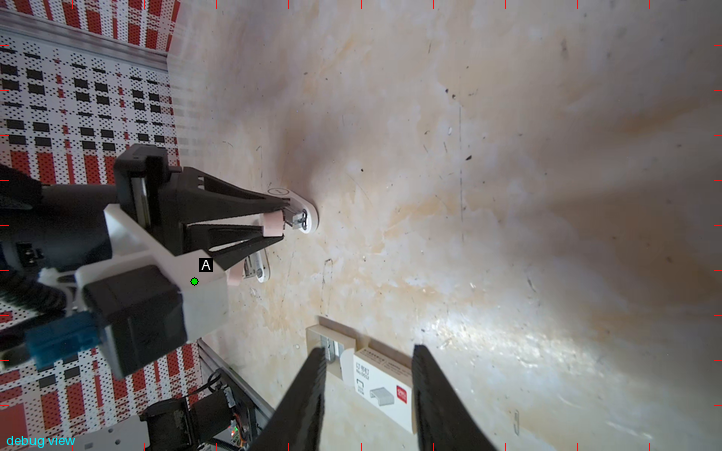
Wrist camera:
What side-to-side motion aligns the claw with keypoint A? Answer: 73 mm to the left
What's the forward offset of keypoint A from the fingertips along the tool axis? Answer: approximately 26 mm
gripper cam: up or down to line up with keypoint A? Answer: up
